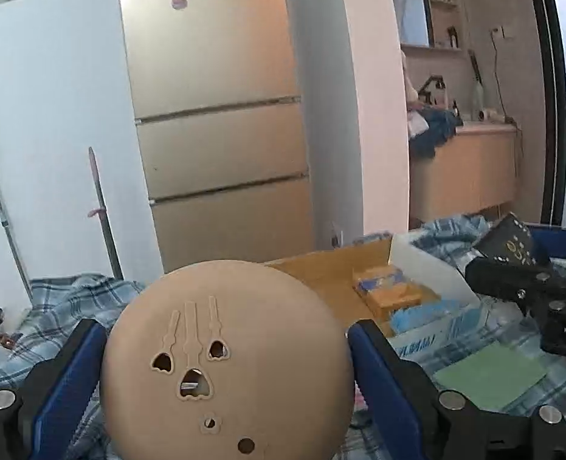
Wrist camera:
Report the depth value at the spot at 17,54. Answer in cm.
roughly 114.6 centimetres
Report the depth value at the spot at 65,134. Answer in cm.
roughly 133.1 centimetres
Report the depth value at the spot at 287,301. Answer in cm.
roughly 10.9 centimetres
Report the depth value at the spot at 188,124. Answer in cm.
roughly 103.7 centimetres
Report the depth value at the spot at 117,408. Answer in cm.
roughly 8.9 centimetres
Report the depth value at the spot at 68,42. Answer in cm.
roughly 122.3 centimetres
